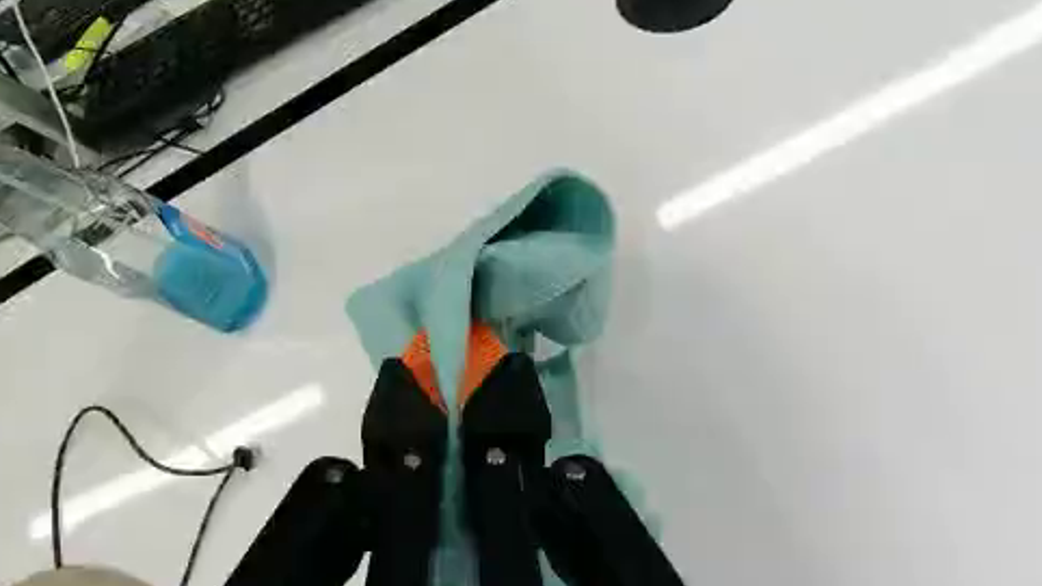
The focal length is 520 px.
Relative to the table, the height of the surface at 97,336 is 0.0 centimeters.
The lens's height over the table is 33.4 centimeters.
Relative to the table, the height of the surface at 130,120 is 2.8 centimeters.
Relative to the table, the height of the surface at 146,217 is 11.4 centimeters.
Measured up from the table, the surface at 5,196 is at 17.7 centimeters.
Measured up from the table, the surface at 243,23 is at 3.3 centimeters.
